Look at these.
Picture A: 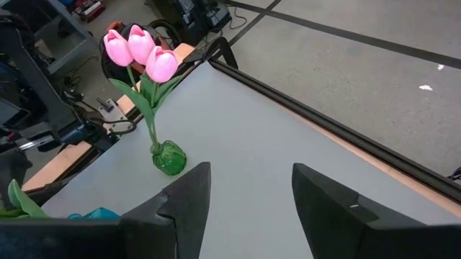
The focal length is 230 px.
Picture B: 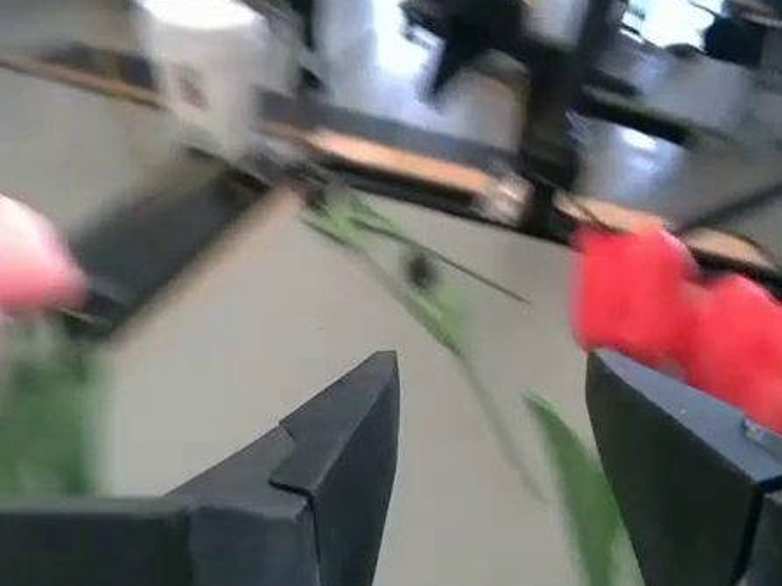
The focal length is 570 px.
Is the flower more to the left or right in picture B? left
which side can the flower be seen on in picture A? left
